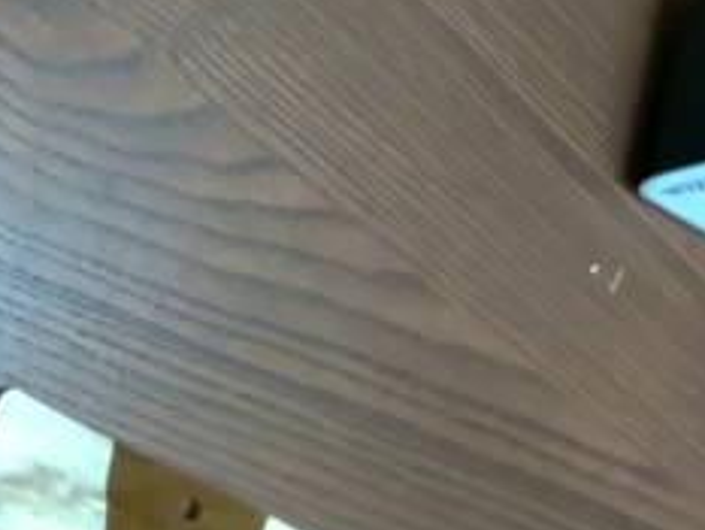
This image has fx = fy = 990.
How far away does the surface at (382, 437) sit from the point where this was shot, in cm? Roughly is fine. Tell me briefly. In this image, the depth of the surface at (382, 437) is roughly 38cm.
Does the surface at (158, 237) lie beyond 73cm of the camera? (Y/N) N.
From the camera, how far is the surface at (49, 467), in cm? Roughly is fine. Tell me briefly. The z-distance from the camera to the surface at (49, 467) is 27cm.
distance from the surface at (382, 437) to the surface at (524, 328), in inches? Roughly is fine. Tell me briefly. The real-world distance between the surface at (382, 437) and the surface at (524, 328) is approximately 3in.
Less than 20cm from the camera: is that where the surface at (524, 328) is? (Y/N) N.
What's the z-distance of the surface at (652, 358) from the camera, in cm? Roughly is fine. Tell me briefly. The camera sees the surface at (652, 358) at a depth of 49cm.
